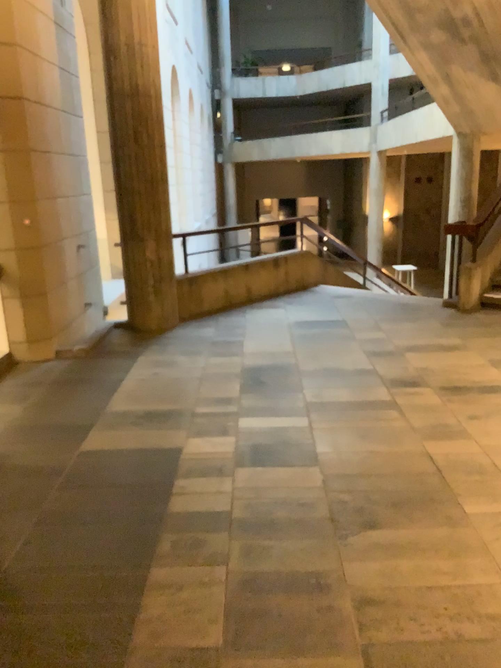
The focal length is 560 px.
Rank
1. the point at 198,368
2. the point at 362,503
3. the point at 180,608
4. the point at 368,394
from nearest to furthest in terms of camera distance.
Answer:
the point at 180,608 < the point at 362,503 < the point at 368,394 < the point at 198,368

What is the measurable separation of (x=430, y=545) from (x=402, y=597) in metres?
0.34

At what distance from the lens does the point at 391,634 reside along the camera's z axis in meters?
1.88

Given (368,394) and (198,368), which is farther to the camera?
(198,368)

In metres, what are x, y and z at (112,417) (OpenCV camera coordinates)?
(-0.89, 0.59, 3.65)

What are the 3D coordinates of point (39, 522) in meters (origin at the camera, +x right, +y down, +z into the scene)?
(-0.95, 0.88, 2.54)

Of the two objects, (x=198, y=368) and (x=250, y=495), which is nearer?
(x=250, y=495)

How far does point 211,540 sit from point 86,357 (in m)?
2.79

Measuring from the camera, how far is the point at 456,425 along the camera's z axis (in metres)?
3.37

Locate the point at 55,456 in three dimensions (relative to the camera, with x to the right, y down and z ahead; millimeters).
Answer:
(-1094, 731, 3150)

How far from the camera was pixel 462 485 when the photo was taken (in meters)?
2.72

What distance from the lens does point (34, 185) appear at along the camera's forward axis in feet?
15.3

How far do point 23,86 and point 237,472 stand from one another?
11.8 ft

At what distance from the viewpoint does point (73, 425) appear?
3551mm

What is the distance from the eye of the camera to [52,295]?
4.97m

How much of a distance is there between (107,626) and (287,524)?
868mm

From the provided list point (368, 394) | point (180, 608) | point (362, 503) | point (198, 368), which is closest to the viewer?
point (180, 608)

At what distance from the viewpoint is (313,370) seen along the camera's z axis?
4383mm

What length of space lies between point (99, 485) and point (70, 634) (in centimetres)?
96

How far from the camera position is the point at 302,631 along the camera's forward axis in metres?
1.90

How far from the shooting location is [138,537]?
2412mm

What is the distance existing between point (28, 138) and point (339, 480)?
3693 mm
